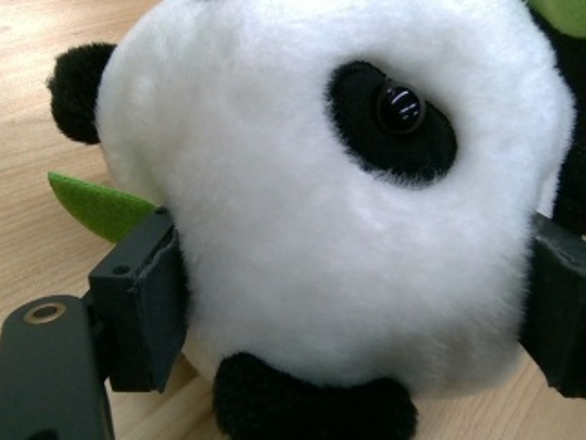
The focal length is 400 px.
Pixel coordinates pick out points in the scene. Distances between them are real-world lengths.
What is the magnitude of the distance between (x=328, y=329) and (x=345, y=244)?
17 mm

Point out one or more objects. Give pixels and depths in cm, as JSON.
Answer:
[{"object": "green felt leaf", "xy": [97, 202], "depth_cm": 10.4}]

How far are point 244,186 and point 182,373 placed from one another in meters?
0.08

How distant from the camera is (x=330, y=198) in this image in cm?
8.1

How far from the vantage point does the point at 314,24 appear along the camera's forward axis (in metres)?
0.09

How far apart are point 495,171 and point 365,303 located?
0.04m

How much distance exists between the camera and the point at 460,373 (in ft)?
0.25

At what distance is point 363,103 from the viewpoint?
0.08 m

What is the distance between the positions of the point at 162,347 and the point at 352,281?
39 millimetres

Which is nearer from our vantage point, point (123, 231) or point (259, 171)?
point (259, 171)

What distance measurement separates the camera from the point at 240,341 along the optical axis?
0.266ft

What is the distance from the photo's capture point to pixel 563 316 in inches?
2.64

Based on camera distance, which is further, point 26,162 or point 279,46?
point 26,162

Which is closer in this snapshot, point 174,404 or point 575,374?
point 575,374

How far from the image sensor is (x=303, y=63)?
0.277 feet

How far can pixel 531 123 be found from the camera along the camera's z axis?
7.5cm

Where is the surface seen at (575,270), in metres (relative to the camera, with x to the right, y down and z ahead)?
(0.047, 0.008, 0.064)

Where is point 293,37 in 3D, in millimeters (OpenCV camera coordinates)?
(0, -39, 85)
